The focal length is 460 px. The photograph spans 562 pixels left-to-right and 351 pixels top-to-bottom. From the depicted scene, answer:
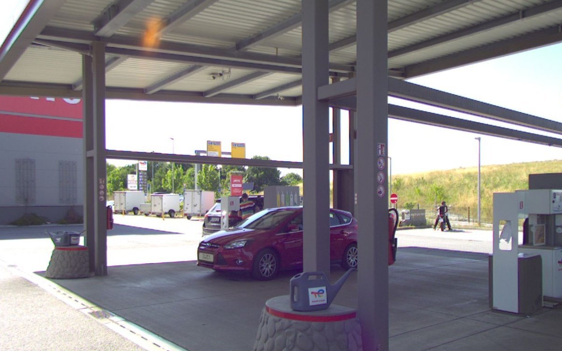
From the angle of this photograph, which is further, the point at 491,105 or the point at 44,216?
the point at 44,216

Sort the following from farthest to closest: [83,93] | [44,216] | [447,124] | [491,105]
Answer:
[44,216] → [83,93] → [447,124] → [491,105]

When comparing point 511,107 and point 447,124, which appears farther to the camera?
point 447,124

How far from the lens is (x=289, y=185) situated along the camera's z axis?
13.0m

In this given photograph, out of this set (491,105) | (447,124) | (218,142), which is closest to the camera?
(491,105)

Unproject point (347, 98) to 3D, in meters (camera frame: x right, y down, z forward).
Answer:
(0.67, -0.74, 4.74)

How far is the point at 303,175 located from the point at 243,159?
721 centimetres

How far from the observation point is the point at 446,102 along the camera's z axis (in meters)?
4.82

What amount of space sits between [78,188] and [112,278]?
69.9 ft

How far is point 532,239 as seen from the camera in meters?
7.67

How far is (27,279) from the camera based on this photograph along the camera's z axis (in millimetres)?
8587

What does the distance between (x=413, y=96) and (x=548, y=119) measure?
116 inches

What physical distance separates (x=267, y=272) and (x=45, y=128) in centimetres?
2314

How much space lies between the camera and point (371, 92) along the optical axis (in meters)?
4.05

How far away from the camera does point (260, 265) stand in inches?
346

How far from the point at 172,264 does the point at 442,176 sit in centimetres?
5515

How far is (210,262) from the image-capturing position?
9314mm

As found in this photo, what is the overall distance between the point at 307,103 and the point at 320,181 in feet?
2.48

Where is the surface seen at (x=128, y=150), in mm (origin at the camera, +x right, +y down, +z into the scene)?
(-3269, -505, 9734)

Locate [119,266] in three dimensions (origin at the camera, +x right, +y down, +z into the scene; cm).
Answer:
(-384, 208, 1068)

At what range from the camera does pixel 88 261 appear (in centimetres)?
968

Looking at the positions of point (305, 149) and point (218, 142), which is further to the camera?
point (218, 142)

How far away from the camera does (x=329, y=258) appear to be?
4554mm
